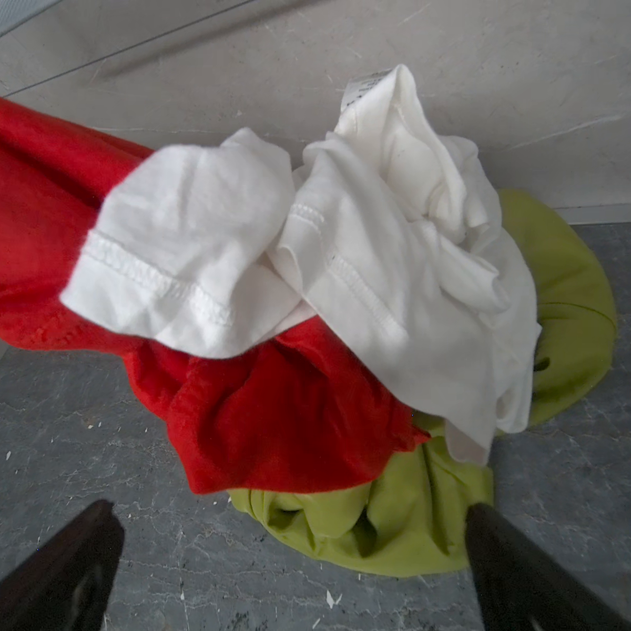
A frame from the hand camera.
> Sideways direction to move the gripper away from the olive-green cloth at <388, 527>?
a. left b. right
a.
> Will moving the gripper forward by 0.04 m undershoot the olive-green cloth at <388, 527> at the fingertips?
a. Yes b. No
a.
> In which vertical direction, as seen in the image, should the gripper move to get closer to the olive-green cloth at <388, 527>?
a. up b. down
b.
